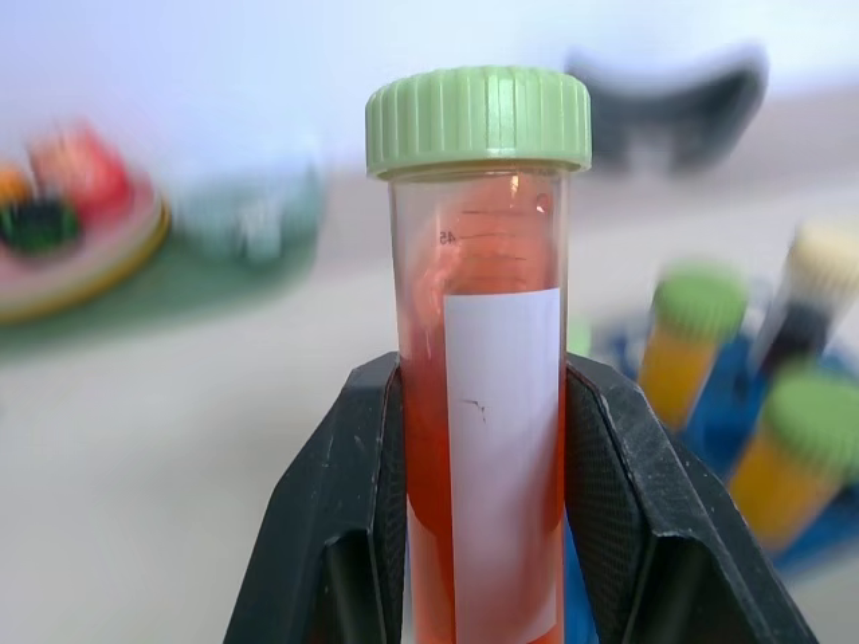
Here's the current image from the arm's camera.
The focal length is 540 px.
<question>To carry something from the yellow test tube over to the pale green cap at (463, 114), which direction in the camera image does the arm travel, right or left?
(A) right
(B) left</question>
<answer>(B)</answer>
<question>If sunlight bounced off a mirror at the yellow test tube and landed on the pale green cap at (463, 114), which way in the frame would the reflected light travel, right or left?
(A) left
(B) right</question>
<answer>(A)</answer>
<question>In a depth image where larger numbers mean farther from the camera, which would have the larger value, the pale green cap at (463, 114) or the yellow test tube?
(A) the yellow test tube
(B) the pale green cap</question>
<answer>(A)</answer>
